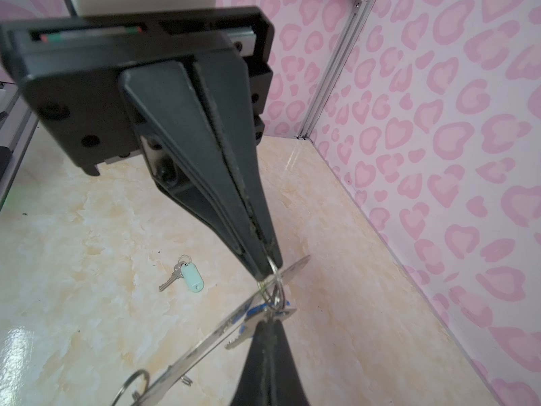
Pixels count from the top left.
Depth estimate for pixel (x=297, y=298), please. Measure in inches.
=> 15.4
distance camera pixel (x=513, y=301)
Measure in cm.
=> 40.1
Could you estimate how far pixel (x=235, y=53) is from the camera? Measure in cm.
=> 8.8
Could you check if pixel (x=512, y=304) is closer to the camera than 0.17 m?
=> no
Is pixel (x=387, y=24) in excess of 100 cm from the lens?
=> no
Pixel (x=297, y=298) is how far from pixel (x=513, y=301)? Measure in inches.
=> 14.9
